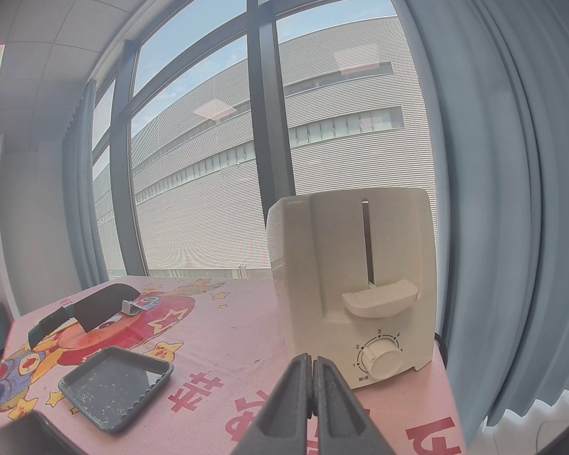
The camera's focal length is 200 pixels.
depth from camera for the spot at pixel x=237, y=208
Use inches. 35 inches.
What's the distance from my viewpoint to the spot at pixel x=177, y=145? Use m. Close to 1.02 meters.
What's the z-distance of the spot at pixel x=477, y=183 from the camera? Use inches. The spot at pixel x=477, y=183 sits about 12 inches away.
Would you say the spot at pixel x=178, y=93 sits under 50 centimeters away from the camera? No.
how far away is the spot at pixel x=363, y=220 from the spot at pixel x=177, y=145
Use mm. My estimate is 1185 millimeters.
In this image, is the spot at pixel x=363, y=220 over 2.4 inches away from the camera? Yes.
